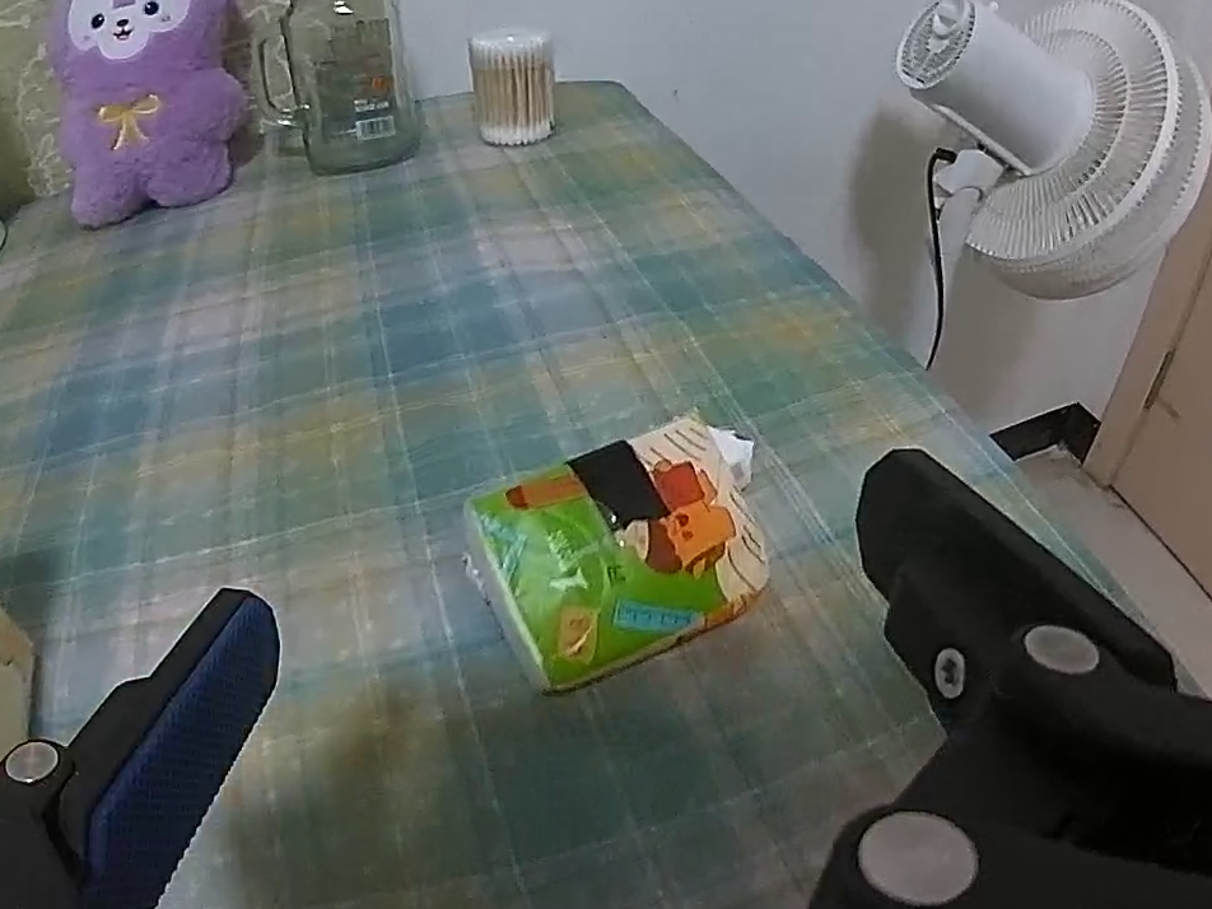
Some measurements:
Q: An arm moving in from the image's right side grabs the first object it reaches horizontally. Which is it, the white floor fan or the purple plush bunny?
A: the white floor fan
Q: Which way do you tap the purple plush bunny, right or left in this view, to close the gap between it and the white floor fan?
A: right
